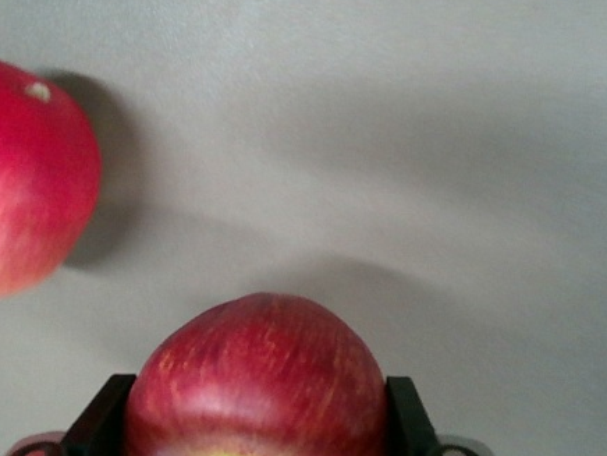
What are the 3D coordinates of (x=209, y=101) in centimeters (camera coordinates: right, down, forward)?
(-3.5, -4.7, 20.0)

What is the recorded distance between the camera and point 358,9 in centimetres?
18.5

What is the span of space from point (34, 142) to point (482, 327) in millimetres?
169

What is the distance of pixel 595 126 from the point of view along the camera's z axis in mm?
185

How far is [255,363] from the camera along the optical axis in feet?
0.413

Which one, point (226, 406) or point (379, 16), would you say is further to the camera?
point (379, 16)

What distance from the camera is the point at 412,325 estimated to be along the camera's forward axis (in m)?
0.212

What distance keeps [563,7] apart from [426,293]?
11.0 centimetres

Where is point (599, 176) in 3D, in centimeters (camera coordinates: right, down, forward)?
(10.3, -1.8, 18.9)

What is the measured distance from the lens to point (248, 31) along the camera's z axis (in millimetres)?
191

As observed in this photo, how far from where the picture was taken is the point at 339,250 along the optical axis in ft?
0.684

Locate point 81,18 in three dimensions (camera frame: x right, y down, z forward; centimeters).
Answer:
(-8.3, -7.8, 19.7)

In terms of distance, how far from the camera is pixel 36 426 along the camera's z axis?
25.1 cm

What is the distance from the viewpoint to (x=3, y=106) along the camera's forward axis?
15.4 cm

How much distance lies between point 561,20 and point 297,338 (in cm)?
13.7

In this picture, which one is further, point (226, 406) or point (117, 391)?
point (117, 391)

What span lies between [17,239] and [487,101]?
0.160m

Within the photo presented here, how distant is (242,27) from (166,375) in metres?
0.124

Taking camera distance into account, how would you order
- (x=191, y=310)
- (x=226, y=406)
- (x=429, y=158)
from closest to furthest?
(x=226, y=406)
(x=429, y=158)
(x=191, y=310)

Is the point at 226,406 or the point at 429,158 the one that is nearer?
the point at 226,406

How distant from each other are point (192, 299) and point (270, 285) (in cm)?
3.4

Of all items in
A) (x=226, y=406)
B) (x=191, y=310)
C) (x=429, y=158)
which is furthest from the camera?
(x=191, y=310)

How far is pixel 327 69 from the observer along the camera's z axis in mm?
191
